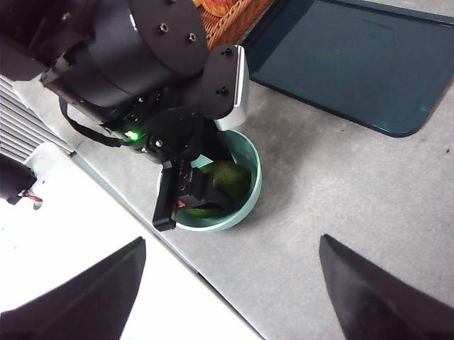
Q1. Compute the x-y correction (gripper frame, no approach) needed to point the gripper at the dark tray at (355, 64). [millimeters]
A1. right by 149 mm and up by 50 mm

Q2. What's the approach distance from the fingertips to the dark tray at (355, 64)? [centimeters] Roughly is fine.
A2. approximately 31 cm

